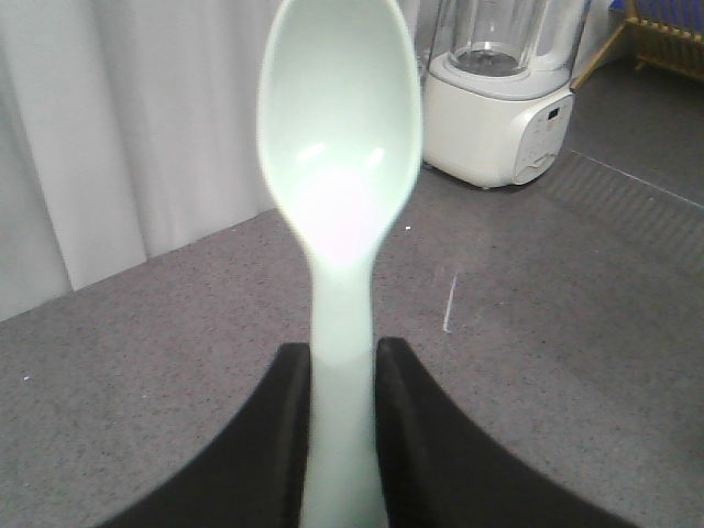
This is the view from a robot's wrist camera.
> In terms of distance to the camera, which is greater: the surface at (583, 441) or the surface at (480, 196)?
The surface at (480, 196)
> The surface at (473, 364) or the surface at (497, 224), which one's closer?
The surface at (473, 364)
> Can you tell if the surface at (387, 70) is more than 7in away from the camera? Yes or no?
No
> How far apart are the surface at (112, 176) and the surface at (480, 196) in real space, point to point? A rough figure will do.
~21in
> Guess how far the surface at (112, 176) is from the lens. A rough figure will do.
~25in
> The surface at (473, 364) and the surface at (497, 224): distance? A rough figure will do.
~11in
> Find the depth of the surface at (331, 77). A rough figure will do.
~6in
